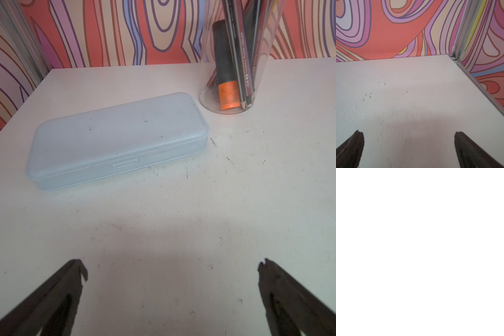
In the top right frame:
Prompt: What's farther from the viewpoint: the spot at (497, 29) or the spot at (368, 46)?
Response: The spot at (368, 46).

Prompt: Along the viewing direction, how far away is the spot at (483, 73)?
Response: 33.9 centimeters.

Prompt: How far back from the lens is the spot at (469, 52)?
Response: 38.5 centimeters.

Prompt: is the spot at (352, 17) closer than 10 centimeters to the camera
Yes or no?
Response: No.

